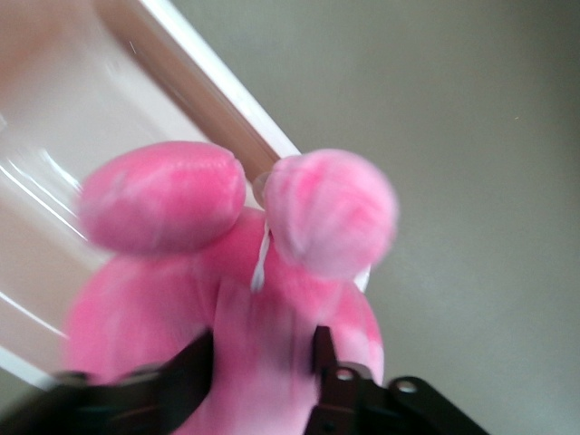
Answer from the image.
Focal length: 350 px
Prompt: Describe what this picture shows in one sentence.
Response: A bright pink plush object with two rounded lobes sits between the black jaws of a gripper, with a shiny white-rimmed tray behind it on a plain grey-green surface.

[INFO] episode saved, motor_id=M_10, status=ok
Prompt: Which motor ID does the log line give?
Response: M_10

Prompt: From where this photo was taken, how far away is the point at (78,45)? Tell me briefly.
Response: Depth: 31.2 centimeters.

Prompt: In this picture, how far from the camera is the point at (364,335)? Tell me briefly.
Response: 17.8 centimeters from the camera.

Prompt: how far the toy near (182,194) from the point at (450,181)
Tell me briefly.
Response: Roughly 35.7 centimeters.

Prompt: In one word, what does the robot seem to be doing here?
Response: Grasping

Prompt: How far does the camera sit from the toy near (182,194)? Tell me briefly.
Response: Maybe 17.5 centimeters.

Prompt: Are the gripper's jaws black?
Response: Yes, they are black.

